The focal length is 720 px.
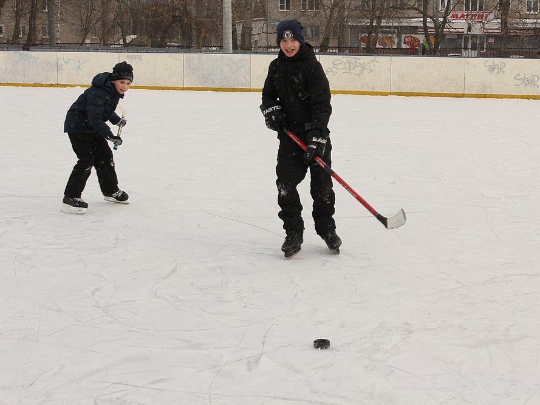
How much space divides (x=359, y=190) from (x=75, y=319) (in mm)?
3258

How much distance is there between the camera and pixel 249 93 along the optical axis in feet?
48.3

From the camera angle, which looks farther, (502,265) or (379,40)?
(379,40)

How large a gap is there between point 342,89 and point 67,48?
6.28m

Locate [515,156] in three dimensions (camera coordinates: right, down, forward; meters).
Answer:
(2.55, -0.48, 7.54)

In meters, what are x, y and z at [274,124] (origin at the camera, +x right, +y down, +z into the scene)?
(0.02, -0.43, 4.01)

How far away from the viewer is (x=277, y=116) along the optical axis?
4.01 metres

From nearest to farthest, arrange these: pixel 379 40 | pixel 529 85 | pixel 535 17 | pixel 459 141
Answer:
pixel 459 141 < pixel 529 85 < pixel 535 17 < pixel 379 40

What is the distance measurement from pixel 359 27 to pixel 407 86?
22892 millimetres

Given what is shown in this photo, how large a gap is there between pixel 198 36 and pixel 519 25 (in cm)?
1440

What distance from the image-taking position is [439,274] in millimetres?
3736

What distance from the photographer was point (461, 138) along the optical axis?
8888mm

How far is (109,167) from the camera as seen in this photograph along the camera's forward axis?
5.33 meters

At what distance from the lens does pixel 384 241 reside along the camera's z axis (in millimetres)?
4413

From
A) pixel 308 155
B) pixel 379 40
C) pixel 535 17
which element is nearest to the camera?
pixel 308 155

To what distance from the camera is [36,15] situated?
2978 centimetres

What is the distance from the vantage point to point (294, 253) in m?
4.04

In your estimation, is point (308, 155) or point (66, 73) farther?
point (66, 73)

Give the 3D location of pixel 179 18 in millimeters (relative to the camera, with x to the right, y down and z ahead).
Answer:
(-4175, -8490, 33277)

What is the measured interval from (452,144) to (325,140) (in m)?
4.88

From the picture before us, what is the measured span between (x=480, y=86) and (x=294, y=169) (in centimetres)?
1131

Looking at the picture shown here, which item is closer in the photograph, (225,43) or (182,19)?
(225,43)

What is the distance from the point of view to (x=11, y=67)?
15662mm
